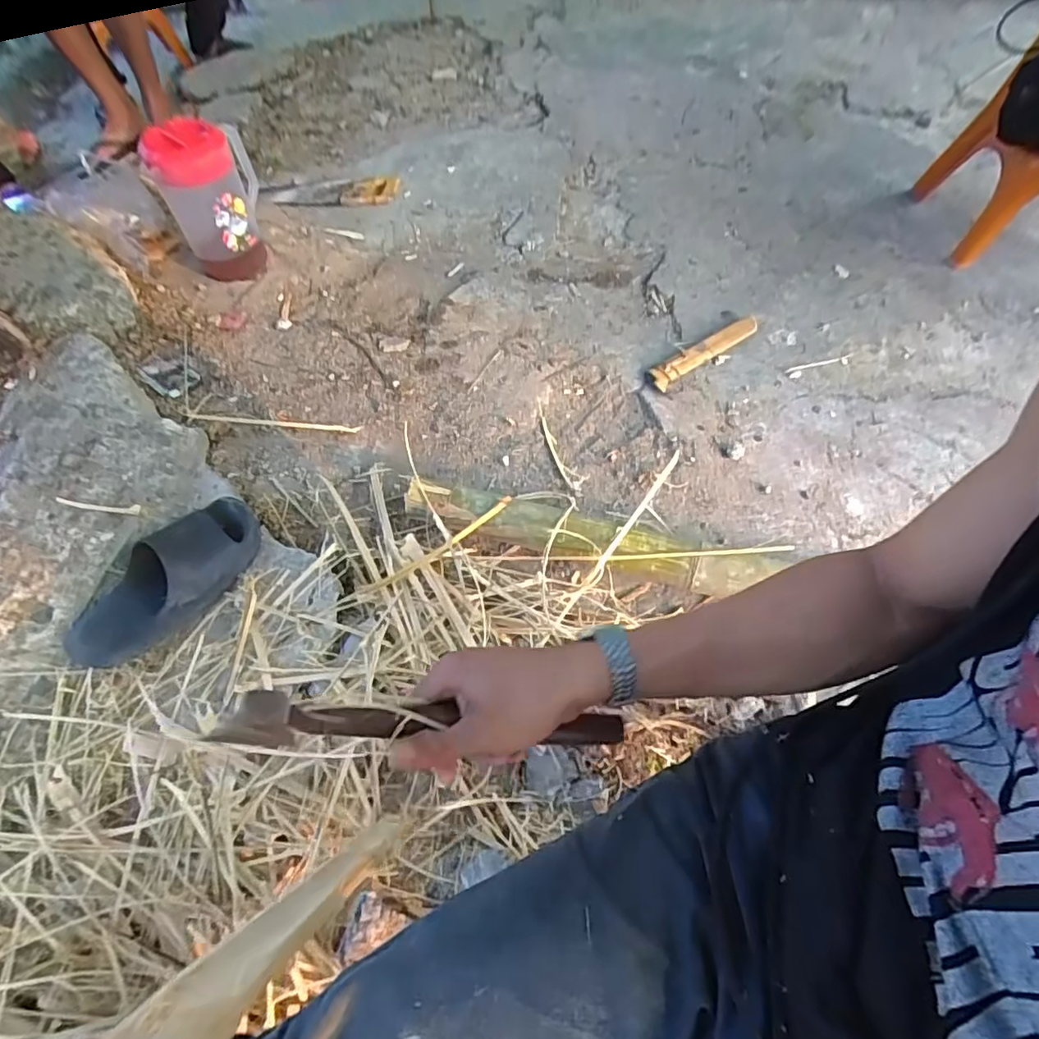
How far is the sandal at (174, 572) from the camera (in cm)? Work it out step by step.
Edges: (78, 666), (243, 501)
Physical span ≈ 31.1 cm
Span in pixels = √((243 − 78)² + (666 − 501)²) = 233 px
Focal length ≈ 580 px
Distance from the camera = focal length × physical span / span in pixels = 580 × 31.1 / 233 = 77.4 cm
